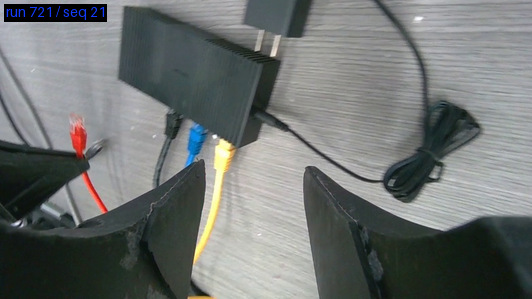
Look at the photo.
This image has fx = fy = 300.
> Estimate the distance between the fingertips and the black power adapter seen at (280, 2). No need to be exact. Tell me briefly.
Approximately 4 in.
